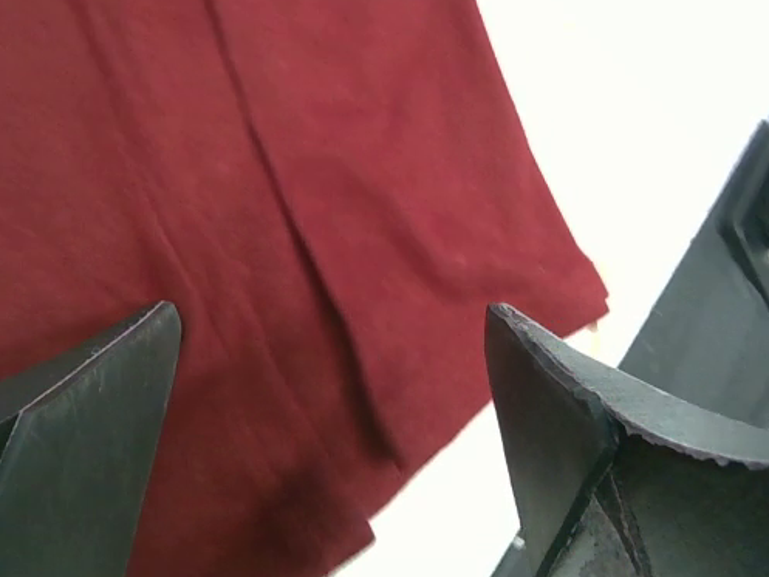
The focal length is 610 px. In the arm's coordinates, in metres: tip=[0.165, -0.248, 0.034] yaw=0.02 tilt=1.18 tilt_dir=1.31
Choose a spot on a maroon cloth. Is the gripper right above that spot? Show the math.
Maroon cloth: at (189, 73)
Going straight down, the gripper lands at: (279, 322)
Offset right in the image ≈ -0.032 m
Offset up in the image ≈ 0.068 m
Image right, in the arm's axes = (cos(yaw), sin(yaw)) = (cos(0.02), sin(0.02)) = (1.000, 0.020)
Image up, in the arm's axes = (-sin(yaw), cos(yaw)) = (-0.020, 1.000)
Move = offset right * image right + offset up * image up = -0.032 * (1.000, 0.020) + 0.068 * (-0.020, 1.000) = (-0.033, 0.067) m
New position = tip + move = (0.165, -0.248) + (-0.033, 0.067) = (0.132, -0.181) m
Distance to move = sqrt((-0.033)^2 + 0.067^2) = 0.075 m
Lined up (within 0.02 m)? 0.075 >= 0.02, so no
